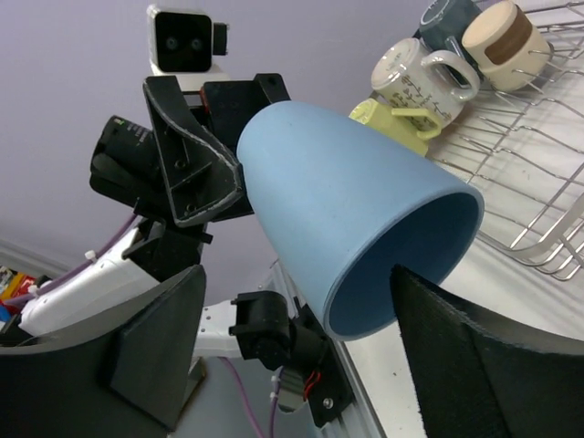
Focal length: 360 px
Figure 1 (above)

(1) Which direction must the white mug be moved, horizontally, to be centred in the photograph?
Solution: left
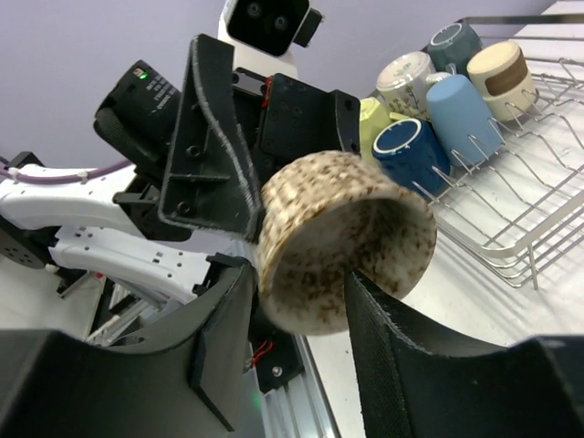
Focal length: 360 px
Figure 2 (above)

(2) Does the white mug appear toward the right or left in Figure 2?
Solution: right
